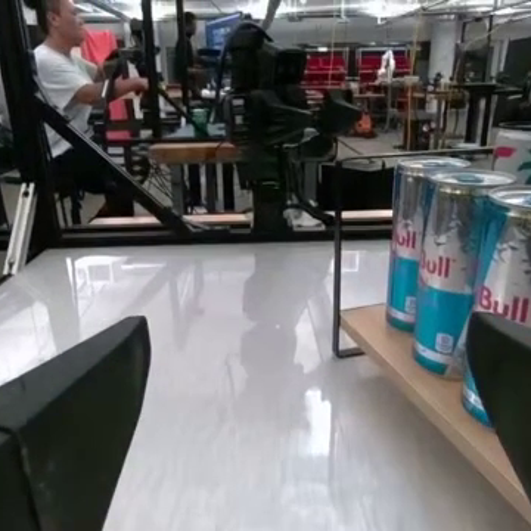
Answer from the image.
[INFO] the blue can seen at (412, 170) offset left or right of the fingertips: right 9.8 centimetres
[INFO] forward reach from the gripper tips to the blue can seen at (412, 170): 24.6 centimetres
